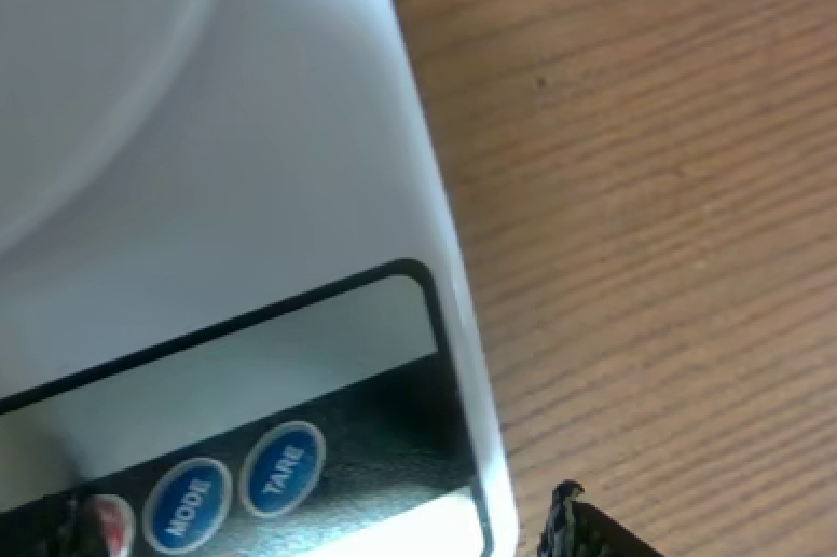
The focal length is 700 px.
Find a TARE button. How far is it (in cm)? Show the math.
Location: (283, 467)
Opposite edges: (245, 506), (320, 432)
Size in the image = sqrt((320 - 245)**2 + (506 - 432)**2) = 105 px
Real size ~ 1.5 cm
Distance from the camera = focal length * real size / size in the image = 700 * 1.5 / 105 = 10.0 cm
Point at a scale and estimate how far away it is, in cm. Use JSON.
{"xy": [44, 245], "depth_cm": 8.6}
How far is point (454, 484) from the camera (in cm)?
10.9
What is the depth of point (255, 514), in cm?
10.2
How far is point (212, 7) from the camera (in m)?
0.084
